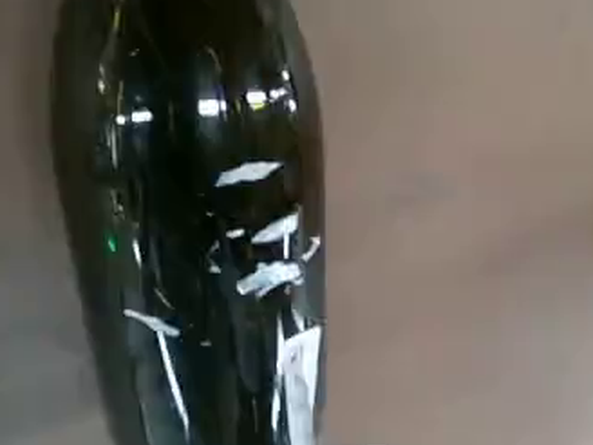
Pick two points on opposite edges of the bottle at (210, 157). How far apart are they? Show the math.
Physical span ≈ 7.8 cm
Edge pixels: (55, 159), (320, 156)
Span in pixels = √((320 - 55)² + (159 - 156)²) = 265 px
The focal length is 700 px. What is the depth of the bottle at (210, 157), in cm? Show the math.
Depth = focal length × physical span / span in pixels = 700 × 7.8 / 265 = 20.6 cm
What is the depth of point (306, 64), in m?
0.211
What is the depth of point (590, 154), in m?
0.362
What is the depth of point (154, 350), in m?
0.215
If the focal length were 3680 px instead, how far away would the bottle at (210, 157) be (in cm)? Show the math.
Depth = focal length × physical span / span in pixels = 3680 × 7.8 / 265 = 108.3 cm
